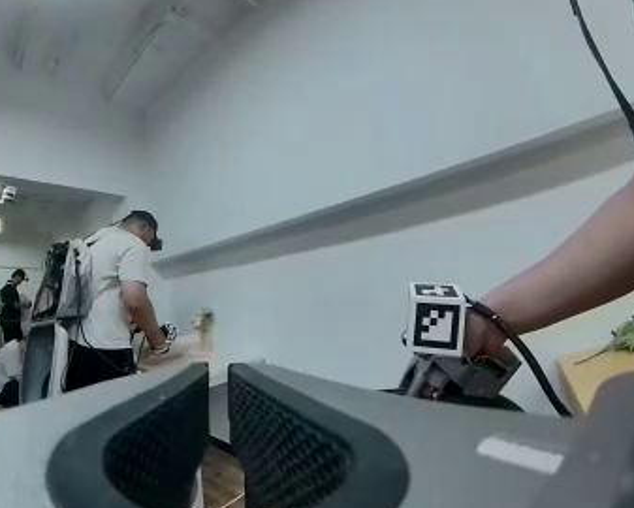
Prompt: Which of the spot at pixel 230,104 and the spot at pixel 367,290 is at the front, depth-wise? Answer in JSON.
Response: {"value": "spot at pixel 367,290"}

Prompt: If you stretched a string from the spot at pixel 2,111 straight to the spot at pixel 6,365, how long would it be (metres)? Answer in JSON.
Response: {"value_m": 2.31}

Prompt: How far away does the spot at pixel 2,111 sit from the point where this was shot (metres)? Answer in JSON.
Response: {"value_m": 1.21}

